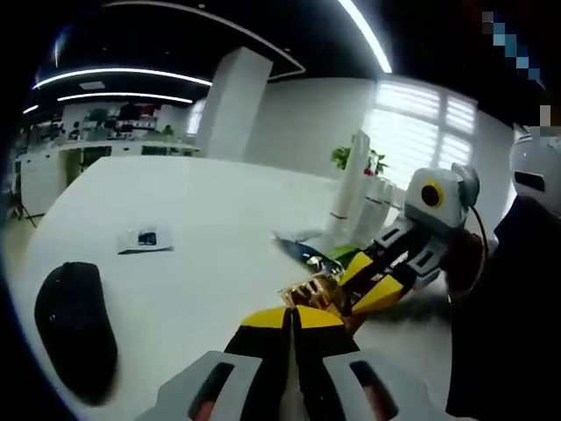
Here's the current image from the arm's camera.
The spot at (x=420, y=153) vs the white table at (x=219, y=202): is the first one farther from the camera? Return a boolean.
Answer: True
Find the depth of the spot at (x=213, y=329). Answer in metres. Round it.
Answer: 0.10 m.
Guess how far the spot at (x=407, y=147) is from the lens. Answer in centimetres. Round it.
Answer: 204 cm.
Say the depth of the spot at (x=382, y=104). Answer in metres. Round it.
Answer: 2.12 m.
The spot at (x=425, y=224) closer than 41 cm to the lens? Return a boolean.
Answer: True
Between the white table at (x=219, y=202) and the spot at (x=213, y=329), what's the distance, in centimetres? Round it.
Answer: 27 cm.
